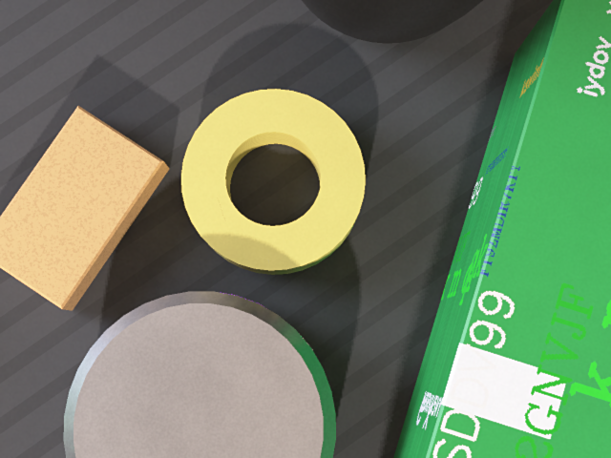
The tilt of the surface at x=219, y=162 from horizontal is 0°.
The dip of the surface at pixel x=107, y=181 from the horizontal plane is 0°.
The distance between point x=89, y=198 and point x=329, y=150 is 8.3 centimeters.
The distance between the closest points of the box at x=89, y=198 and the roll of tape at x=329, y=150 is 0.7 centimeters.
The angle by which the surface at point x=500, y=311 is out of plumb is 90°.
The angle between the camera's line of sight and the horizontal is 83°.
